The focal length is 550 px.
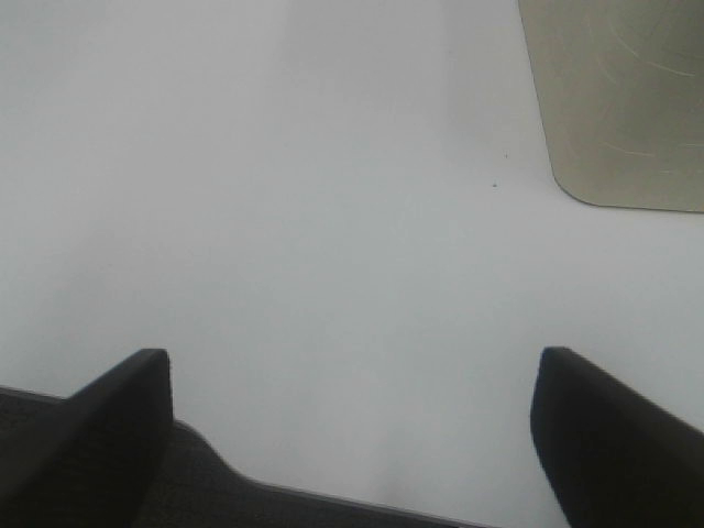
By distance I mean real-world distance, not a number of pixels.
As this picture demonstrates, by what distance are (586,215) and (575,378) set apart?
34.3cm

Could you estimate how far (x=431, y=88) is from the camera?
1.573 feet

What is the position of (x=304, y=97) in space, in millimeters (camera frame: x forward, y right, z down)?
(467, -41, -125)

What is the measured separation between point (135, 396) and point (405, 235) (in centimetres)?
30.8

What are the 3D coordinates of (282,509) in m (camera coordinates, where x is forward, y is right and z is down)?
(0.293, -0.037, 0.140)

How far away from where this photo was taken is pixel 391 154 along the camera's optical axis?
0.437 metres

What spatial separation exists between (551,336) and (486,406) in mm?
67

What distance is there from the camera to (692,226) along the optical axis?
41.3 centimetres

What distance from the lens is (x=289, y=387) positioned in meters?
0.335

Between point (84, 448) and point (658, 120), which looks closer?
point (84, 448)

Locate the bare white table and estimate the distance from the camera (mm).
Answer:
(331, 198), 412 mm

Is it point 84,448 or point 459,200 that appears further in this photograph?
point 459,200

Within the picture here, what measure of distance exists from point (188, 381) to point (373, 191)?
0.614 feet

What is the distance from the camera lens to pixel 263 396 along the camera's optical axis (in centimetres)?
33.1

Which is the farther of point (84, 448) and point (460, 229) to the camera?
point (460, 229)

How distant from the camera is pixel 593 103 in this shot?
1.188 ft

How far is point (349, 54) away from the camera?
0.499 m

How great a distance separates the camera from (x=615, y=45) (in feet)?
1.073
